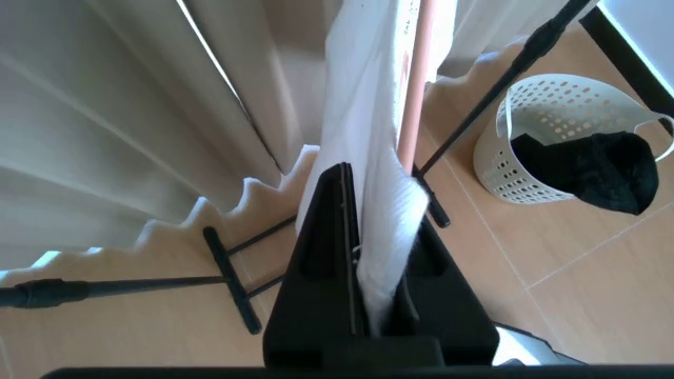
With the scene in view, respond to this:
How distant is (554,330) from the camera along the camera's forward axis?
113.6 cm

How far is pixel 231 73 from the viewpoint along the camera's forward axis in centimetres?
64.8

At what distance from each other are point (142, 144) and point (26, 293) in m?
0.381

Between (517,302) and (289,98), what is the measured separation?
1006 mm

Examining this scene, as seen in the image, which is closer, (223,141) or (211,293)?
(223,141)

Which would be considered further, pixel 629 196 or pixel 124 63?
pixel 629 196

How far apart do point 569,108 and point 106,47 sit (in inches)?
50.99

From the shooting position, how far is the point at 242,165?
1097 mm

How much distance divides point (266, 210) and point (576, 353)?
1151 millimetres

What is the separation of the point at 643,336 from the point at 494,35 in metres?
1.116

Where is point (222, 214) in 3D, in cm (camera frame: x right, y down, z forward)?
(-40.8, 9.2, 125.2)

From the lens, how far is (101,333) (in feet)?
3.789

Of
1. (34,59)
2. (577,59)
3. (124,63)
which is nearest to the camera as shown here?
(34,59)

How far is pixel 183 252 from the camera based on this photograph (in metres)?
1.224

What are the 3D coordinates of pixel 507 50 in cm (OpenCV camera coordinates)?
(70.0, -56.4, 138.5)

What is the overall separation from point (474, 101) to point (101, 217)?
134.6 centimetres

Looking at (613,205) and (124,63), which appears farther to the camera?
(613,205)

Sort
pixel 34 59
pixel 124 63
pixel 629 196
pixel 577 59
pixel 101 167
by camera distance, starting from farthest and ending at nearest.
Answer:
pixel 577 59 → pixel 629 196 → pixel 101 167 → pixel 124 63 → pixel 34 59

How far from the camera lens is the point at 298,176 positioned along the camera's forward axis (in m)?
1.297

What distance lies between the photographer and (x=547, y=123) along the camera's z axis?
4.082 ft

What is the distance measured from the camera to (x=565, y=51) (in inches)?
54.77

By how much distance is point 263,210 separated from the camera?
126.2 centimetres

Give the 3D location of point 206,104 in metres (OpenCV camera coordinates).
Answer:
(-0.267, -0.176, 0.716)
